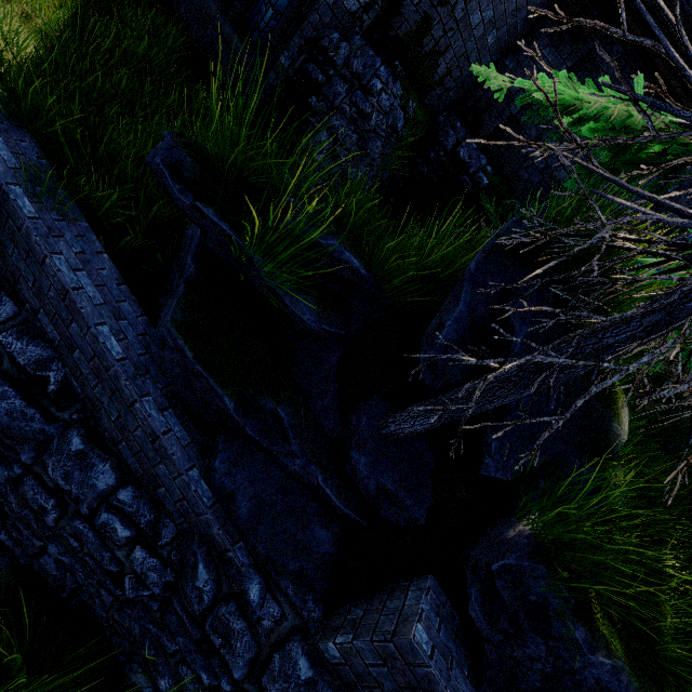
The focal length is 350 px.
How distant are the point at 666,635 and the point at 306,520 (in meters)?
2.81

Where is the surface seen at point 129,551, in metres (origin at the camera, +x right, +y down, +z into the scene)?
(-2.00, 1.90, 3.20)

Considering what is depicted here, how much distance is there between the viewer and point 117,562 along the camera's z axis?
3.20 m

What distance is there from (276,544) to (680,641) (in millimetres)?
3216

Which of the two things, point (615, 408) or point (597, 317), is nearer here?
point (597, 317)

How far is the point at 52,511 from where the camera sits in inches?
131

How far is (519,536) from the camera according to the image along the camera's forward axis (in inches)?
89.5

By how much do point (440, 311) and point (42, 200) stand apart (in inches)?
152

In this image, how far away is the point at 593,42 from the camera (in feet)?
21.0

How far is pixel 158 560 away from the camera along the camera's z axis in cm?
317

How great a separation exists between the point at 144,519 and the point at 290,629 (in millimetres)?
1632

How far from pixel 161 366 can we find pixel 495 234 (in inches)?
132

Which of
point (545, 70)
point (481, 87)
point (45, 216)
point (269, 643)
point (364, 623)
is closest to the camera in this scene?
point (364, 623)

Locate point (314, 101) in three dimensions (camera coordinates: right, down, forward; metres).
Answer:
(-0.52, -4.00, 5.65)

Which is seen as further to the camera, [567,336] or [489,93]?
[489,93]

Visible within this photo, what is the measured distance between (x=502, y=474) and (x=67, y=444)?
3884 millimetres

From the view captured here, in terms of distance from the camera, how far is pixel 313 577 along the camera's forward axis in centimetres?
300

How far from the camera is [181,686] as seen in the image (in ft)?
10.3

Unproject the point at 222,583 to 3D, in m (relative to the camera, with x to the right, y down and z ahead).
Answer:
(-1.05, 2.02, 2.94)

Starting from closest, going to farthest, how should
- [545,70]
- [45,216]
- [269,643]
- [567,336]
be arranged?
[567,336], [269,643], [45,216], [545,70]

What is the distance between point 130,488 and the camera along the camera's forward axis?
3.24 metres

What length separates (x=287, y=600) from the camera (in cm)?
293
